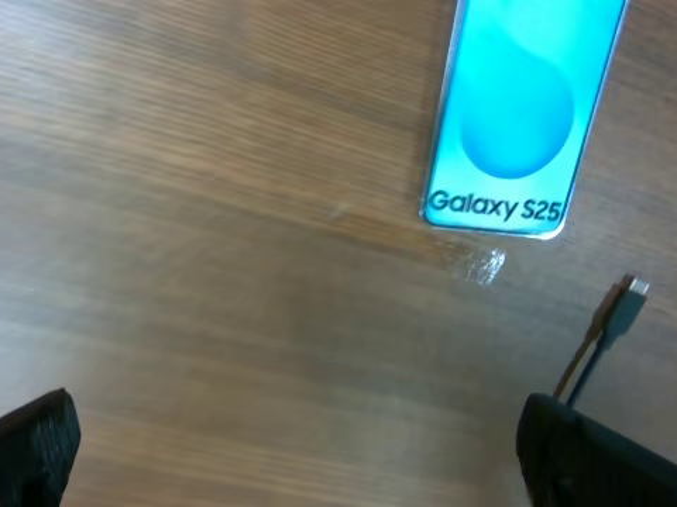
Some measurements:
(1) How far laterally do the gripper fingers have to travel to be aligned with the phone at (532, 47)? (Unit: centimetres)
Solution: Approximately 9.4 centimetres right.
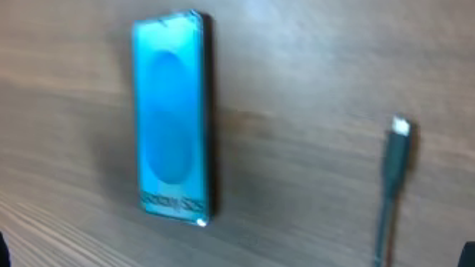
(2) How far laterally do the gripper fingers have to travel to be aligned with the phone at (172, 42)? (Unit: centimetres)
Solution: Approximately 4.4 centimetres left.
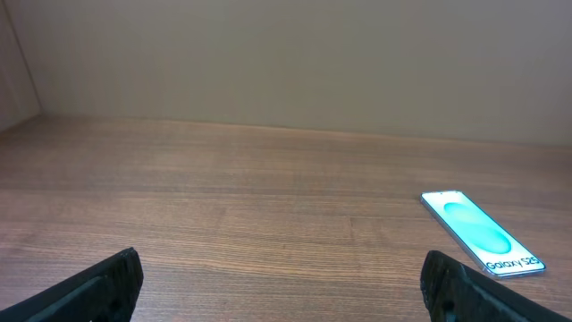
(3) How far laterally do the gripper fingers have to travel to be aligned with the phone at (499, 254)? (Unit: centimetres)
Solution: Approximately 24.3 centimetres right.
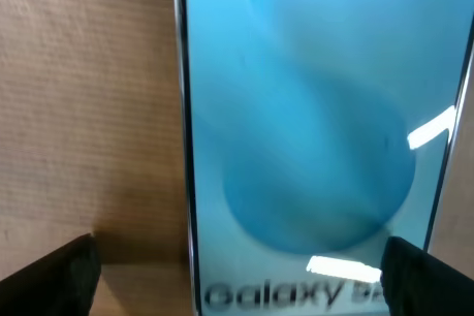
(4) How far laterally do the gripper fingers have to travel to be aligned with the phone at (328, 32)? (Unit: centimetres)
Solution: Approximately 1.9 centimetres right.
